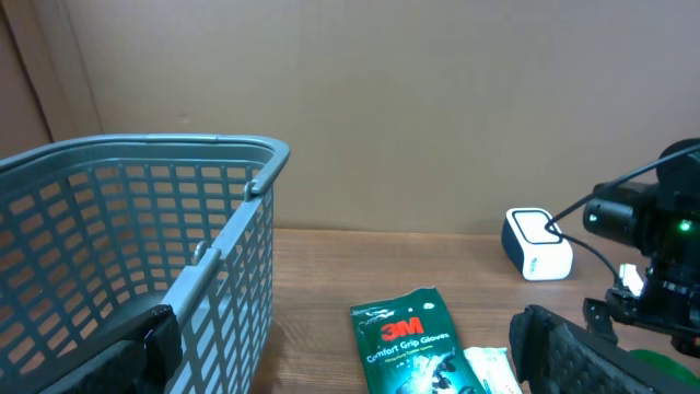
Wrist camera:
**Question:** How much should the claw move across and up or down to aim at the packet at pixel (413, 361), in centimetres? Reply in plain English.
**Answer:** To line the gripper up with the packet at pixel (413, 361), it should move 7.8 centimetres to the right and 30.2 centimetres down.

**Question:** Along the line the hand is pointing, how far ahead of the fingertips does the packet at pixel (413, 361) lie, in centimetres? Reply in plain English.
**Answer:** The packet at pixel (413, 361) lies ahead of the gripper tips, along the gripper axis, by 23.3 centimetres.

